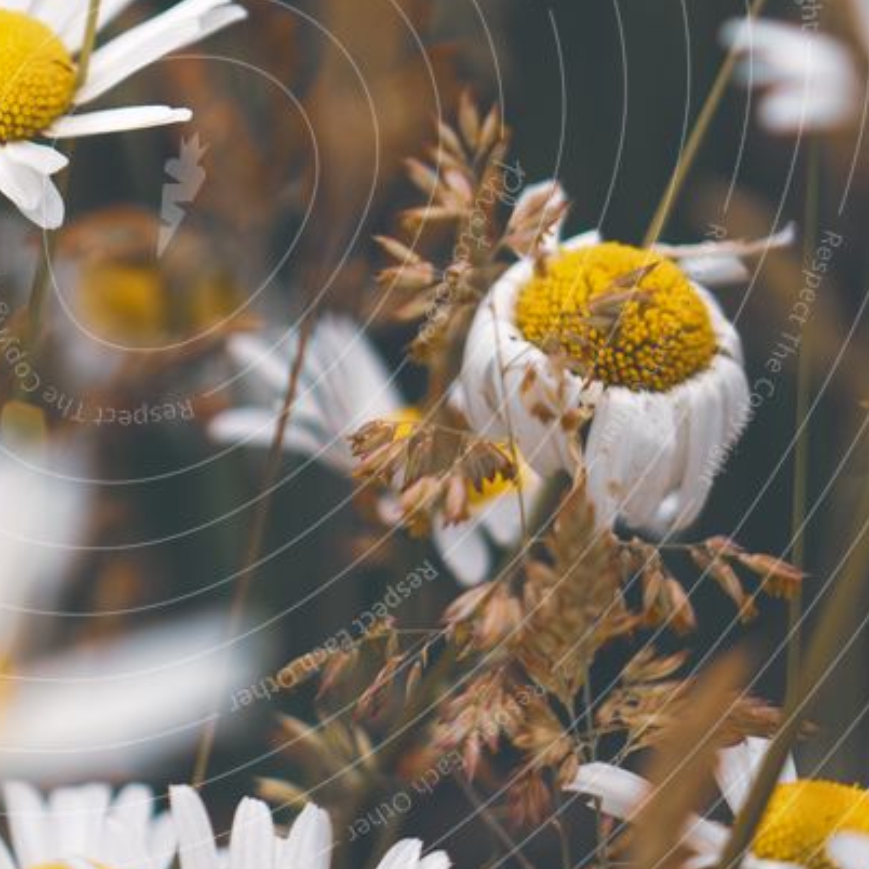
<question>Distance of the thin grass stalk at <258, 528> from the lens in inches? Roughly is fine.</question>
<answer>7 inches</answer>
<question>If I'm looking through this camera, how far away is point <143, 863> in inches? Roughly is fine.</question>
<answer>7 inches</answer>
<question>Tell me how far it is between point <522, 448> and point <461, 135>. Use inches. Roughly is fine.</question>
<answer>1 inch</answer>
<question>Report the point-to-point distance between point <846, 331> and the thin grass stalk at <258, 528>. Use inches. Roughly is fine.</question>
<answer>2 inches</answer>
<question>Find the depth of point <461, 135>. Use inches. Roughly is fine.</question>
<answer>7 inches</answer>
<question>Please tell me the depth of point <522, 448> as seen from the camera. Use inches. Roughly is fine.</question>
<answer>7 inches</answer>
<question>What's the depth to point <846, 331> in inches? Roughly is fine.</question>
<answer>7 inches</answer>
